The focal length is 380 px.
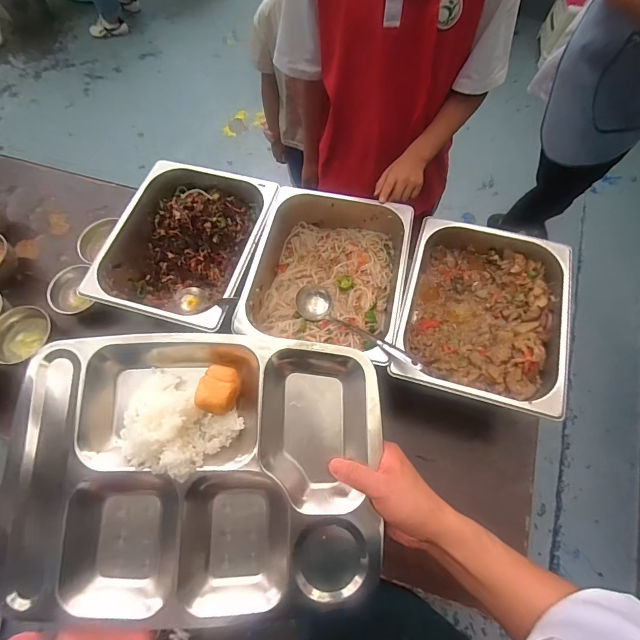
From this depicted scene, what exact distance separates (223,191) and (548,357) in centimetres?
68.0

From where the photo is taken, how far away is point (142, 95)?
2.198m

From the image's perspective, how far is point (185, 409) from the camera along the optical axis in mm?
369

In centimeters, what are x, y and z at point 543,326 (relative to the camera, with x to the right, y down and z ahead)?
(37.7, 1.2, 64.1)

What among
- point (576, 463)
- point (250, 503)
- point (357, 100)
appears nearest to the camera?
point (250, 503)

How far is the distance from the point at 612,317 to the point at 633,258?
1.056 ft

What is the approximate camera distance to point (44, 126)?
214.5 cm

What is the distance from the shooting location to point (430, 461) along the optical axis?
2.257 ft

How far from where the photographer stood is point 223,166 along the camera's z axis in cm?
192.4

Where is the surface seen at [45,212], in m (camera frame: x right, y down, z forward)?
(-0.664, -0.259, 0.950)

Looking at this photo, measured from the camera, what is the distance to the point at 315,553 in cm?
35.9

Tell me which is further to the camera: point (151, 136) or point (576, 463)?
point (151, 136)

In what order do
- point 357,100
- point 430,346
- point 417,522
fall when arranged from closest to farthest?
1. point 417,522
2. point 430,346
3. point 357,100

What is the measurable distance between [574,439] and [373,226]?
3.679ft

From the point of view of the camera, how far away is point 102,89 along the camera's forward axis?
2.242 m

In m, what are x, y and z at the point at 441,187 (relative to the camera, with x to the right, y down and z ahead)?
(0.318, -0.346, 1.003)

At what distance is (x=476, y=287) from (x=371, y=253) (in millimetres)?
211

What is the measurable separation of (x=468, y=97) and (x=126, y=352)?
29.68 inches

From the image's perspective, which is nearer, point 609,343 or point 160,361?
point 160,361

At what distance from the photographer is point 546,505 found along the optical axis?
1.246 metres

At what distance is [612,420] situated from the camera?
1359 millimetres

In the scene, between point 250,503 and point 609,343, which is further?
point 609,343

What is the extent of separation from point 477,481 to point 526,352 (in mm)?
247
